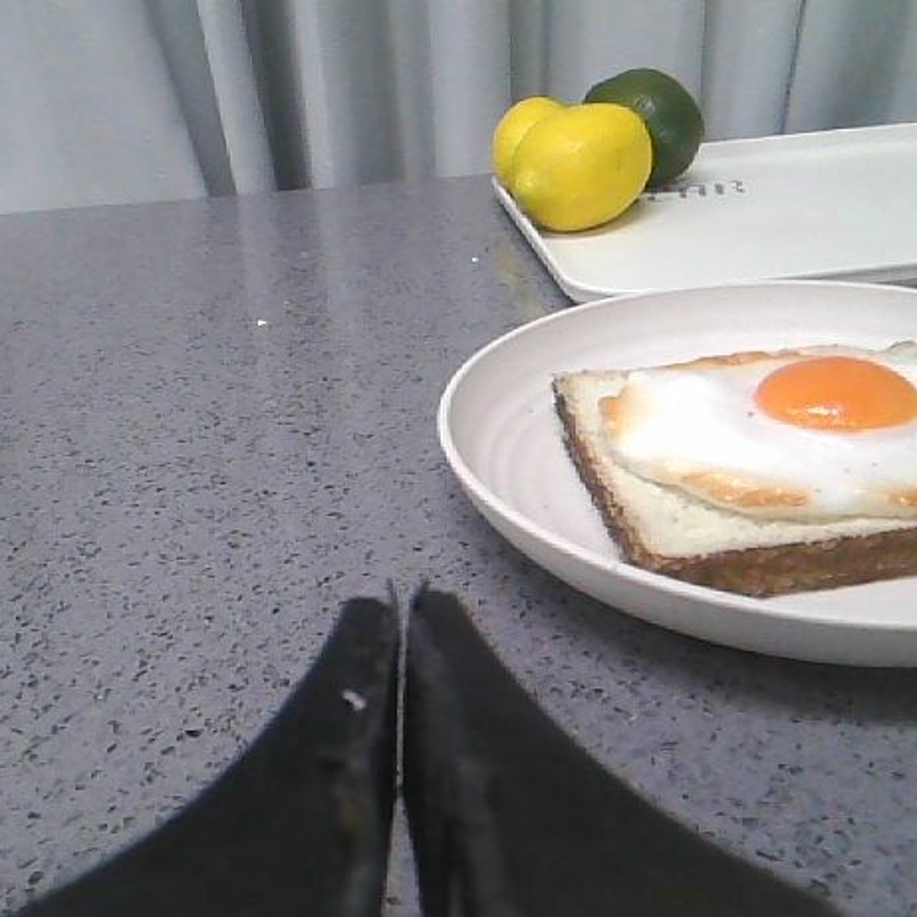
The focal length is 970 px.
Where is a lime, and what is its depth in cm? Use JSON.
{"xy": [652, 112], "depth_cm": 55.2}
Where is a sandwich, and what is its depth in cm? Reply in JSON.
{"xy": [812, 457], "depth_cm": 24.4}
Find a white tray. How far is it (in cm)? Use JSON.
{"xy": [872, 199], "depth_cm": 54.0}
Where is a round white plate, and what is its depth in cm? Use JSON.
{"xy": [521, 465], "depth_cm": 29.2}
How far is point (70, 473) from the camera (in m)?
0.33
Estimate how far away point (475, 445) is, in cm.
28.7
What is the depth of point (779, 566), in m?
0.23
